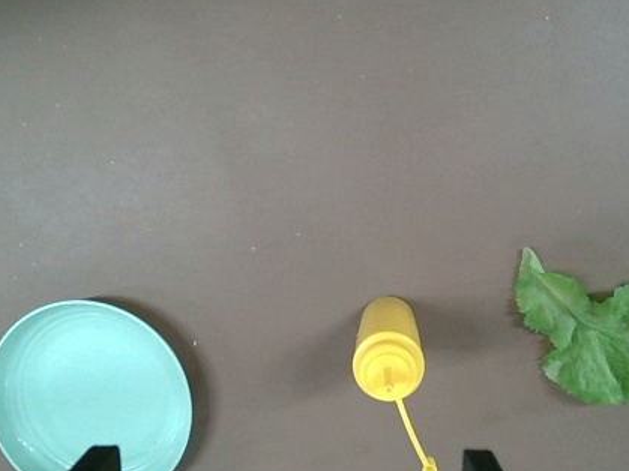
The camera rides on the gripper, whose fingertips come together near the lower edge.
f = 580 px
Would the tool's pointing direction hit within 2.8 cm of the yellow squeeze bottle at (389,360)? Reply YES or NO. -> NO
Along the approach direction, how far must the gripper still advance to reach the yellow squeeze bottle at (389,360)? -> 20.6 cm in the pointing direction.
from the fingertips, is the green lettuce leaf at (617,354) under 30 cm away
Reply YES or NO. -> NO
